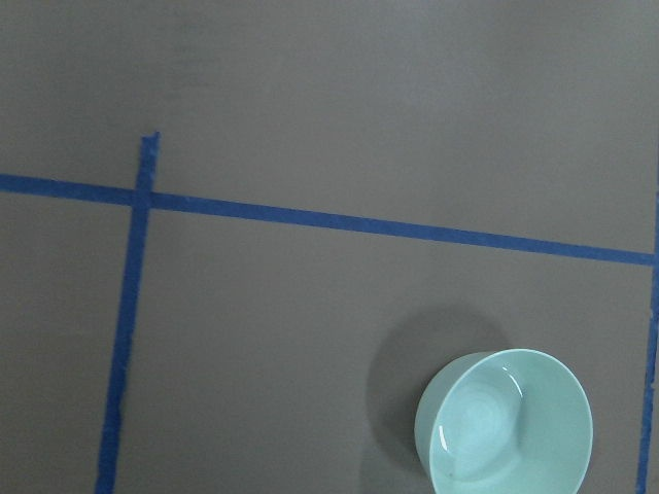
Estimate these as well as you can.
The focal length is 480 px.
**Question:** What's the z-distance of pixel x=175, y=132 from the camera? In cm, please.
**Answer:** Around 28.9 cm.

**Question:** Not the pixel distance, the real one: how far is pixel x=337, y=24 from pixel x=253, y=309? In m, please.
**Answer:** Around 0.195 m.

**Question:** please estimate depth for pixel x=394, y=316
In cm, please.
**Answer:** Around 32.2 cm.

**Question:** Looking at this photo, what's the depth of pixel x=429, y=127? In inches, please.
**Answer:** Around 13.1 in.

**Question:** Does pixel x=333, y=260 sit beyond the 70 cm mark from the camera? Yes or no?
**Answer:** No.

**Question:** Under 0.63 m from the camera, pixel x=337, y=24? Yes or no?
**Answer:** Yes.

